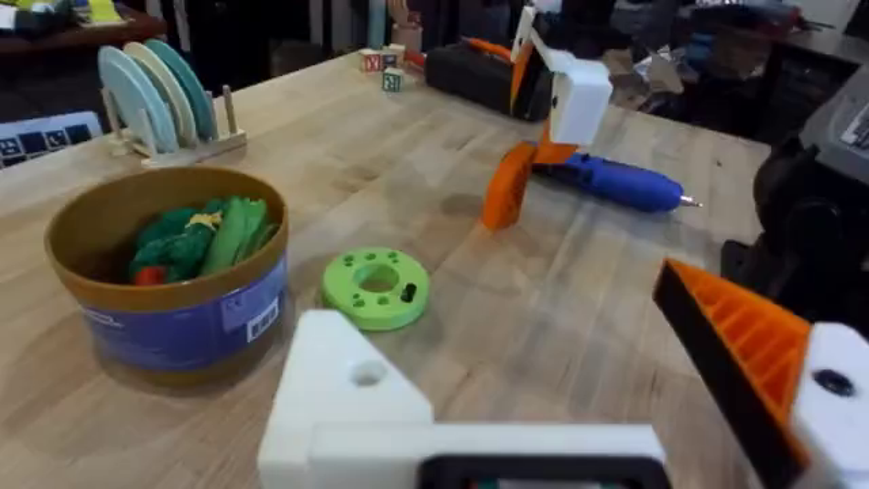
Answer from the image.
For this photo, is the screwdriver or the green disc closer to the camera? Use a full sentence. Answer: In the depth comparison of the screwdriver and the green disc, the closer one is the green disc.
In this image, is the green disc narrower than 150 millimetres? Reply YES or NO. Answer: YES
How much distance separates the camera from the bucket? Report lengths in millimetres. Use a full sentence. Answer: The estimated depth of the bucket from the camera is 265 millimetres.
